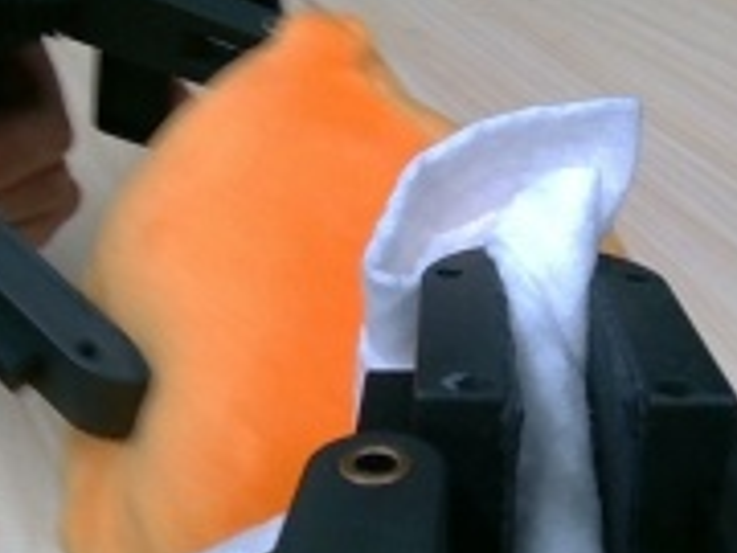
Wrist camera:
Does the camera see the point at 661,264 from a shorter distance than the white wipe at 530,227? nope
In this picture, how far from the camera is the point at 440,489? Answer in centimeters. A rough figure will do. Estimated at 6 cm.
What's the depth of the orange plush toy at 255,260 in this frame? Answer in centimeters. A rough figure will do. I'd estimate 12 cm.
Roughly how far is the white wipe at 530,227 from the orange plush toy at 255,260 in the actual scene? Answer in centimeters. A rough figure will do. Approximately 4 cm.
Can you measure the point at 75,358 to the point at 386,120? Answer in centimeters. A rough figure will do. Roughly 6 cm.
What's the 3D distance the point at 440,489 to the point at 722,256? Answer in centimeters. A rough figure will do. roughly 24 cm
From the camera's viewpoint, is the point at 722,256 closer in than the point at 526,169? nope
